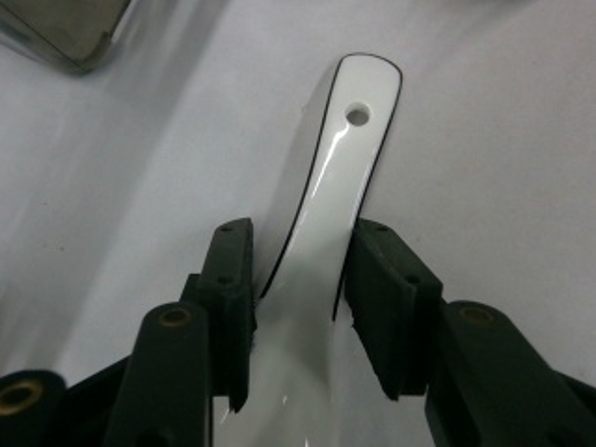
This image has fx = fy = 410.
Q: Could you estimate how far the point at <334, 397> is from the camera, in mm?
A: 110 mm.
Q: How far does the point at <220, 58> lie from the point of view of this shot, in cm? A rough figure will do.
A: About 11 cm.
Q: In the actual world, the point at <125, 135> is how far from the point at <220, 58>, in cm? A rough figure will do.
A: approx 3 cm
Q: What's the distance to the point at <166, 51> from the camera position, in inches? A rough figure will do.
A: It's 4 in away.
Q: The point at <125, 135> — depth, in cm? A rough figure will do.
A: 11 cm.
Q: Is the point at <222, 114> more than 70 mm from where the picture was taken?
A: yes
